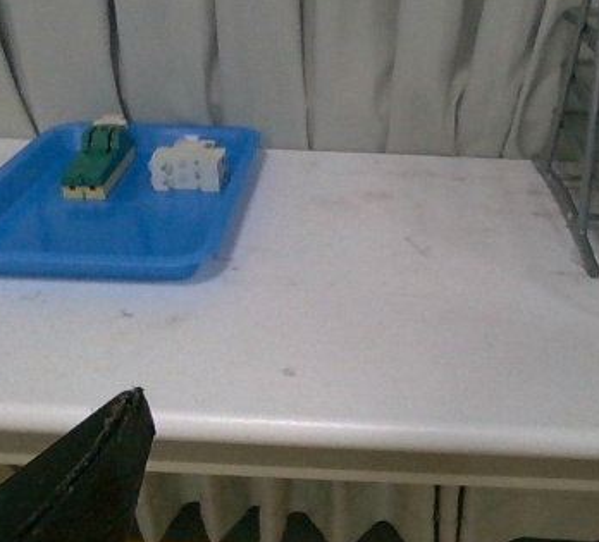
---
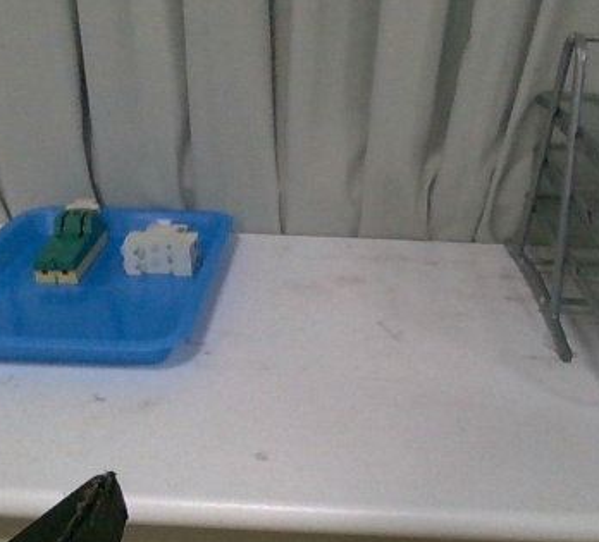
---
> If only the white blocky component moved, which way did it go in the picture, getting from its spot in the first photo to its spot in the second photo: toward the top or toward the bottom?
toward the bottom
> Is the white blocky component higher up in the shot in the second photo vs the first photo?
no
